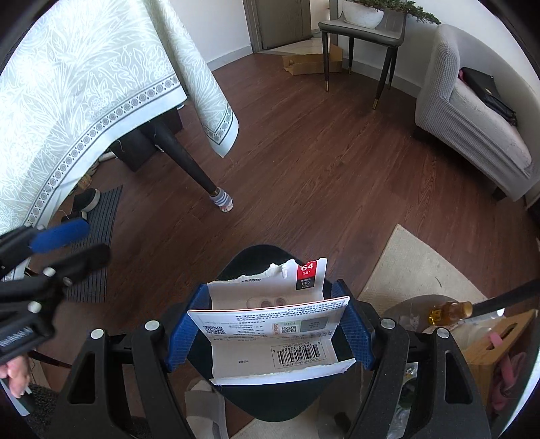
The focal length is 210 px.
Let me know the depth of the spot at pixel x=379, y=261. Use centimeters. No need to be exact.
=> 54
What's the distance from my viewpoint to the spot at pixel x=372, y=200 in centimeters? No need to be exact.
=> 63
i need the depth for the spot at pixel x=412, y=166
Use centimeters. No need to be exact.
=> 68
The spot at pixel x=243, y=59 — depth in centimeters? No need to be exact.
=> 139
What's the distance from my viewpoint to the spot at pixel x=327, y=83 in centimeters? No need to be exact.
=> 93
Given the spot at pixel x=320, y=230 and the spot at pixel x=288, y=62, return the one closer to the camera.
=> spot at pixel x=320, y=230
